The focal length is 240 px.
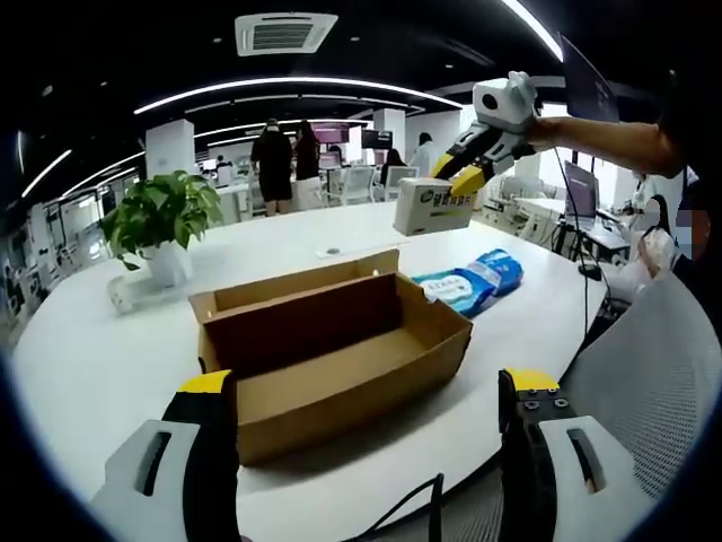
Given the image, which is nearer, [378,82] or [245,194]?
[245,194]

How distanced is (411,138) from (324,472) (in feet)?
25.611

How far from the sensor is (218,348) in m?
0.252

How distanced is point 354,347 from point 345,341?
0.060 ft

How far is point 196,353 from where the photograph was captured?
0.977 ft

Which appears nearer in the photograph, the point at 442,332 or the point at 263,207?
the point at 442,332

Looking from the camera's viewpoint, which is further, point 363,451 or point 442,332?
point 442,332

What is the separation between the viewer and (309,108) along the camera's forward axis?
18.212 feet

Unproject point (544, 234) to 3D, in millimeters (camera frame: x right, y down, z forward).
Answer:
(2150, -437, 2342)

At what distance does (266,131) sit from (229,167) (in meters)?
3.100

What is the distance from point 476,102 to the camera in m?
0.237

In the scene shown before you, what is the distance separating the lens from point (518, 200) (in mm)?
2025

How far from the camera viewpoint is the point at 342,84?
4108 millimetres

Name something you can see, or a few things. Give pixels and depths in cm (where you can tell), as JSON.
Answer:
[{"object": "round white table", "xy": [90, 361]}, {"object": "open brown cardboard shoe box", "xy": [339, 361], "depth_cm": 31.2}, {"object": "blue plastic-wrapped packet", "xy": [474, 282], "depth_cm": 44.9}]

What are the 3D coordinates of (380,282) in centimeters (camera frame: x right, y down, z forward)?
(1.7, 1.9, 35.3)

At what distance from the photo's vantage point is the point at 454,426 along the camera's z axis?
0.710ft

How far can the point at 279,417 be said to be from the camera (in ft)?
0.494

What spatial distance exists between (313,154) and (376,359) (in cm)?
266.5
